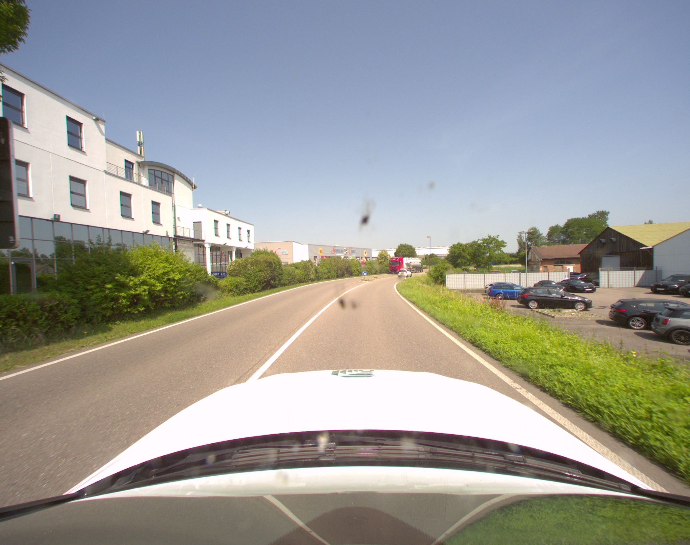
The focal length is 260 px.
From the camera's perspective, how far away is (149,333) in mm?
6614

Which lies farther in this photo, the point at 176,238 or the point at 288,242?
the point at 288,242

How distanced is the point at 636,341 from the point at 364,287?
1733 centimetres

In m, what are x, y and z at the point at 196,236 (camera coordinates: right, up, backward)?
(-20.44, 4.84, -36.29)

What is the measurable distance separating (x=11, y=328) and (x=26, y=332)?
0.24m

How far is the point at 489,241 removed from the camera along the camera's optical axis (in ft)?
204

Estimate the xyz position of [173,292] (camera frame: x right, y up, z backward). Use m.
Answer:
(-6.07, -0.68, -9.36)

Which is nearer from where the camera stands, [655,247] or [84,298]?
[84,298]

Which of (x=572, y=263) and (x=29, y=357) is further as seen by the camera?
(x=572, y=263)

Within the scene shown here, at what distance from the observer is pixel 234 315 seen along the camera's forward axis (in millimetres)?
9130

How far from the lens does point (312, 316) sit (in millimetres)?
8885

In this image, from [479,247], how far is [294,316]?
64.0m

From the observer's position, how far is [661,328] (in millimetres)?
10510

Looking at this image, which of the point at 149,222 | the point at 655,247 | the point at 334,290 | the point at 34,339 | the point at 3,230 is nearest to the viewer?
the point at 3,230

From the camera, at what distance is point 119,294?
734cm

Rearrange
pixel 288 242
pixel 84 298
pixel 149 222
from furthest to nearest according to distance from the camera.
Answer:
pixel 288 242 > pixel 149 222 > pixel 84 298

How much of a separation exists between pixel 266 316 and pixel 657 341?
15703 mm

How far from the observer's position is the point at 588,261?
4324cm

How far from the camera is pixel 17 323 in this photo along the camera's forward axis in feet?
19.4

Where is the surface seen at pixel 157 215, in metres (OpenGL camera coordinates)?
(-18.94, 5.70, -26.77)

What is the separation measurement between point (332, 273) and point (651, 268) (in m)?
40.7

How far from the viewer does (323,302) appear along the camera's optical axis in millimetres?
12915

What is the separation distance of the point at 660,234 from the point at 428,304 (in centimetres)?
4489
